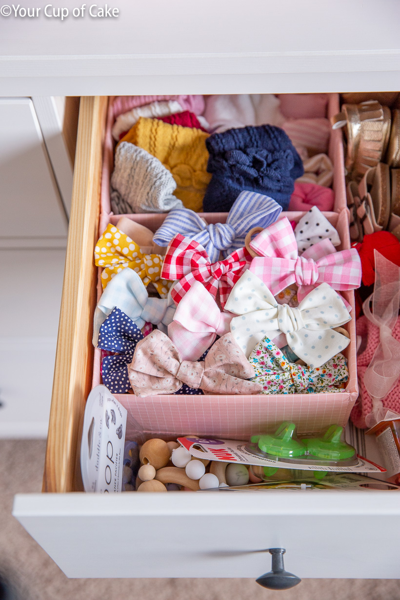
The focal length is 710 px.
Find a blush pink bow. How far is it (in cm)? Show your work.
Pixel: (201, 375)
Edges: (129, 365), (253, 371)
Size in the image = sqrt((253 - 129)^2 + (371 - 365)^2) = 124 px
Real size ≈ 10.2 cm
Distance from the camera = focal length * real size / size in the image = 710 * 10.2 / 124 = 58.4 cm
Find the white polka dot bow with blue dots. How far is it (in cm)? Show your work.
Pixel: (288, 320)
Edges: (226, 304), (348, 340)
Size in the image = sqrt((348 - 226)^2 + (340 - 304)^2) = 127 px
Real size ≈ 10.8 cm
Distance from the camera = focal length * real size / size in the image = 710 * 10.8 / 127 = 60.4 cm
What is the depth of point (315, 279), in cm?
61.2
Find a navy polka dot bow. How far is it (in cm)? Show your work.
Pixel: (124, 350)
Edges: (105, 319), (177, 393)
Size in the image = sqrt((177 - 105)^2 + (393 - 319)^2) = 103 px
Real size ≈ 8.7 cm
Distance from the camera = focal length * real size / size in the image = 710 * 8.7 / 103 = 60.0 cm
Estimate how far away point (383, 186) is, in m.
0.668
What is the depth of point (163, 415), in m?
0.601
